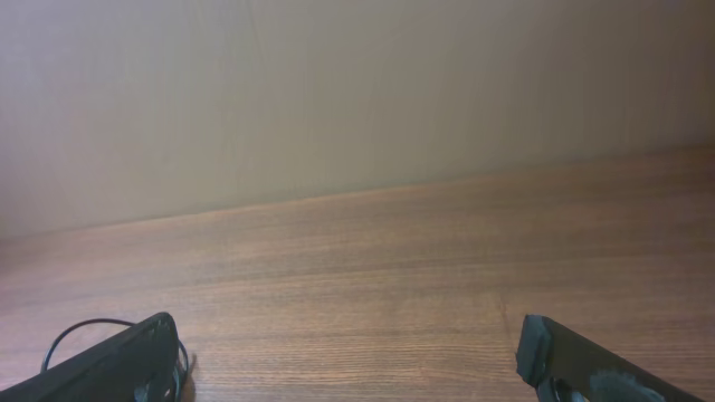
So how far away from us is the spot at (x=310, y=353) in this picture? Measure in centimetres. Somewhere near 33.3 centimetres.
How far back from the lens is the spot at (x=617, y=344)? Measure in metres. It's 0.278 metres away.
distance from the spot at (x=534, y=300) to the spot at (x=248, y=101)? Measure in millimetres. About 505 millimetres.
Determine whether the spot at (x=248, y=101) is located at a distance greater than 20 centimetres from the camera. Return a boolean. true
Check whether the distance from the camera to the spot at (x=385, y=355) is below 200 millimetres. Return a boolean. false
